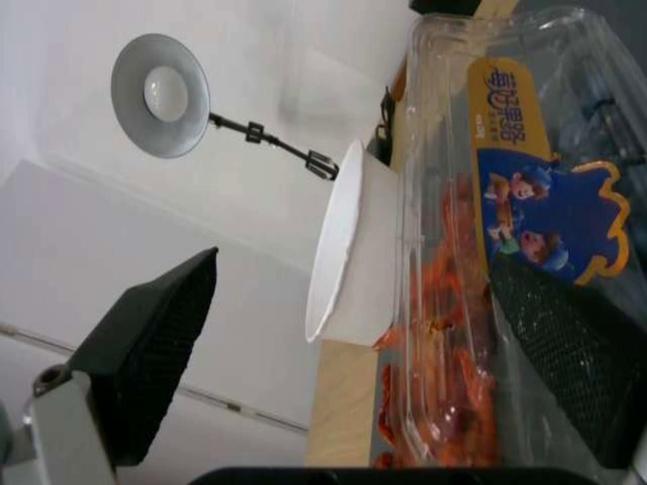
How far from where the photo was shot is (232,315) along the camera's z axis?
1.175 metres

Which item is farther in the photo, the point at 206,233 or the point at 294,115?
the point at 206,233

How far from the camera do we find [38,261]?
1.036 m

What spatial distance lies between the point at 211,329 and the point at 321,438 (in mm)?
671

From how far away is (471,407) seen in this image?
0.720ft

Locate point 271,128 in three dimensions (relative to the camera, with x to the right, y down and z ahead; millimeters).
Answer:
(-138, -222, 849)

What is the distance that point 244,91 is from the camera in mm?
784

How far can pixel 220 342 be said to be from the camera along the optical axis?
1139 mm

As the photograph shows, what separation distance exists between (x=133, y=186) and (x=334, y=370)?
0.915 metres

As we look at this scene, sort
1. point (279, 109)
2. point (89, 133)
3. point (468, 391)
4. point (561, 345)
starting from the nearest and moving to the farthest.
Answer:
point (561, 345)
point (468, 391)
point (279, 109)
point (89, 133)

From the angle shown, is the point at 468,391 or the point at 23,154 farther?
the point at 23,154

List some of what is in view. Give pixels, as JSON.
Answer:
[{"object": "lid", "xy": [538, 202]}]

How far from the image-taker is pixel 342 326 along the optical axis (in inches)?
15.71

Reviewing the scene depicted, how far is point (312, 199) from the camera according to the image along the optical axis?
1.007m

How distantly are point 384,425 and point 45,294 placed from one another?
3.822ft

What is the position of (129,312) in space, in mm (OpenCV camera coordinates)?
(-49, 13, 81)

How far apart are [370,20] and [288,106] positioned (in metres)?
0.269

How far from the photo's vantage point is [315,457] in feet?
1.979
